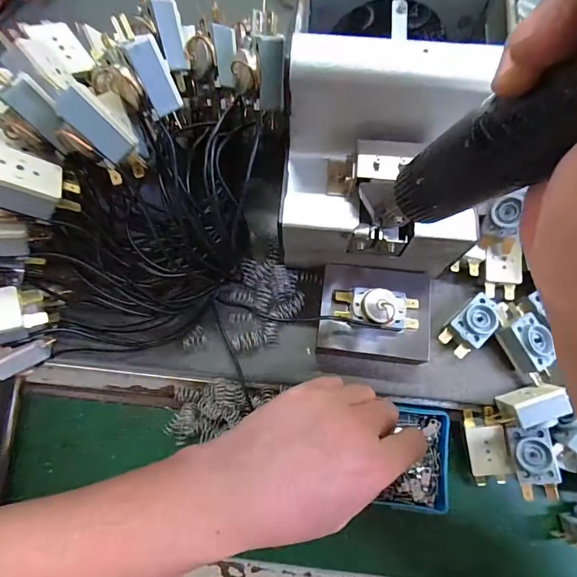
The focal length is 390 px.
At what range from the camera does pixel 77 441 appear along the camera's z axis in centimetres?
31.9

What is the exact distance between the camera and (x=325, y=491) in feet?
0.651

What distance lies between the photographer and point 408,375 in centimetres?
29.8

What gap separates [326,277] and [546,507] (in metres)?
0.242

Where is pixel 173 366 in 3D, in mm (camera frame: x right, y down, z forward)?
(-90, 61, 302)

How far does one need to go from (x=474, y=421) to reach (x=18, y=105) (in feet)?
1.181

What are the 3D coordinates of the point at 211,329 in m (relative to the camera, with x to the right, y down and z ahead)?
(-0.060, 0.032, 0.301)

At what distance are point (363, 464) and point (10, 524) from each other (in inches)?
6.65

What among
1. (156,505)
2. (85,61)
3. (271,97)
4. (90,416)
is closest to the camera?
(156,505)

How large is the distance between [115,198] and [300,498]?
8.29 inches

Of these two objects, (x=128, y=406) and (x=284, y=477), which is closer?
(x=284, y=477)

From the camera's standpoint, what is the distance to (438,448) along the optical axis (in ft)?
0.967

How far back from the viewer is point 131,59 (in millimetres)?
203

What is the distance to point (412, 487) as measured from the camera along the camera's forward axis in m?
0.286

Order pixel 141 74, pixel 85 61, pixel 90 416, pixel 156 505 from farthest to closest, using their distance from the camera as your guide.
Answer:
pixel 90 416 → pixel 85 61 → pixel 141 74 → pixel 156 505

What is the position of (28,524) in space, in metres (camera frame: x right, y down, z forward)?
(-0.118, 0.107, 0.175)

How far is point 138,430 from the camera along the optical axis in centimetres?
32.2

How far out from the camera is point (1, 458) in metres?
0.299

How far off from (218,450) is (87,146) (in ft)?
0.572

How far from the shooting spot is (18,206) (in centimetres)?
19.5

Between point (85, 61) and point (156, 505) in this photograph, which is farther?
point (85, 61)

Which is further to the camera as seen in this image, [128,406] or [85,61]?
[128,406]

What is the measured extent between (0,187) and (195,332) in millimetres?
156
